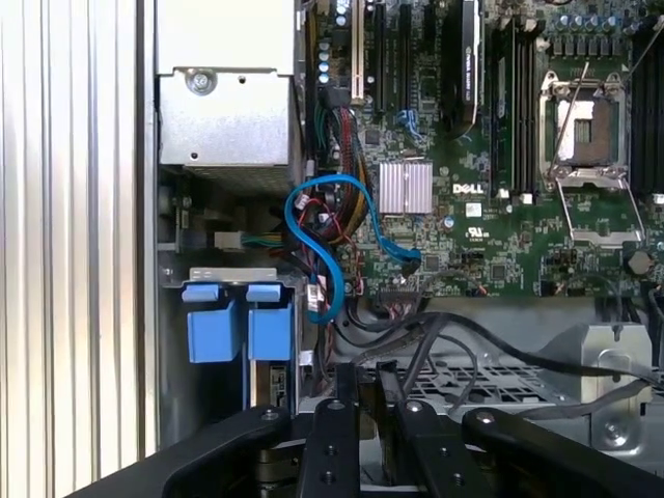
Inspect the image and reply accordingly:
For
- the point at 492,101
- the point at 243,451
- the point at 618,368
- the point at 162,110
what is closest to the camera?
the point at 243,451

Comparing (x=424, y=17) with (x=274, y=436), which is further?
(x=424, y=17)

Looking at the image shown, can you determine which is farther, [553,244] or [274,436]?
[553,244]

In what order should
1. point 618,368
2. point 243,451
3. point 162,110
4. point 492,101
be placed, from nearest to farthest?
point 243,451, point 162,110, point 618,368, point 492,101

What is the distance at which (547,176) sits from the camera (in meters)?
0.348

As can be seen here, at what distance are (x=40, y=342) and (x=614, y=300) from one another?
1.637 ft

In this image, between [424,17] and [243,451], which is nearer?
[243,451]

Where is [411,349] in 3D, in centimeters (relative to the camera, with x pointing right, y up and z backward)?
(7.0, -8.2, -35.7)

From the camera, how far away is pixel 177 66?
0.631ft

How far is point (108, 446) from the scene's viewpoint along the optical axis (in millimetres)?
352

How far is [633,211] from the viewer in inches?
13.87

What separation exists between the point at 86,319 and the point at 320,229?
0.222 m

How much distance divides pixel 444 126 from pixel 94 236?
31.0 cm

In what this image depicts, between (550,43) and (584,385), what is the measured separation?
10.88 inches

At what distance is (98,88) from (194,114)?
0.222 meters

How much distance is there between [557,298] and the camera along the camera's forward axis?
0.364 m

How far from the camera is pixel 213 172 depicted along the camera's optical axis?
21.3 cm

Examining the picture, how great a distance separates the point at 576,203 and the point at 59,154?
0.447 metres

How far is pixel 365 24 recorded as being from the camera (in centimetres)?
33.3

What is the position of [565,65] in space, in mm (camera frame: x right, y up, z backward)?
(200, 161, -346)

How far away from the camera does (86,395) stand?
351 mm

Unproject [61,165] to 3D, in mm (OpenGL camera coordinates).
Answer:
(-231, 76, -349)

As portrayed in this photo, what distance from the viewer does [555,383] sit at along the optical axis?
0.971 feet
